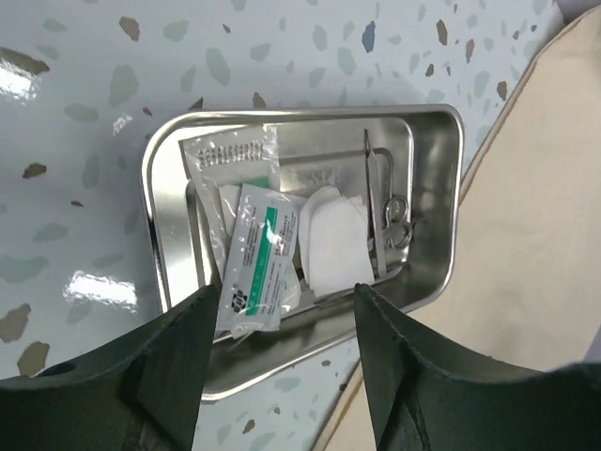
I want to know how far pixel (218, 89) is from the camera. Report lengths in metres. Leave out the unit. 0.213
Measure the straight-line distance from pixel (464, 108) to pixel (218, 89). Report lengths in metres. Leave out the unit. 0.243
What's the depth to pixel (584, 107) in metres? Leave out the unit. 0.484
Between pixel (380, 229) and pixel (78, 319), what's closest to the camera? pixel (78, 319)
